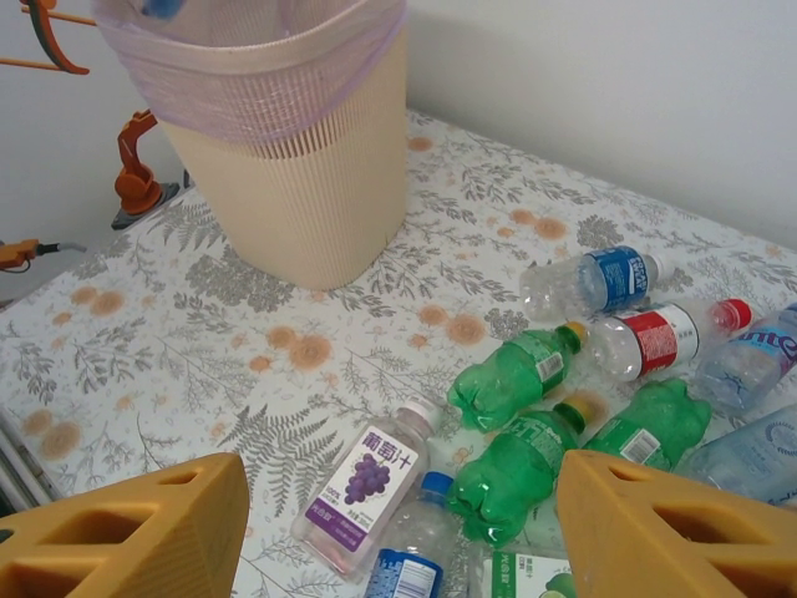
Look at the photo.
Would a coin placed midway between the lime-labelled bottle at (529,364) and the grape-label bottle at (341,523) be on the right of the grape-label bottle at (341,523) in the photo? yes
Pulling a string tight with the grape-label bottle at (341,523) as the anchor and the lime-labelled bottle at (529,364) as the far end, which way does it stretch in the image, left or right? right
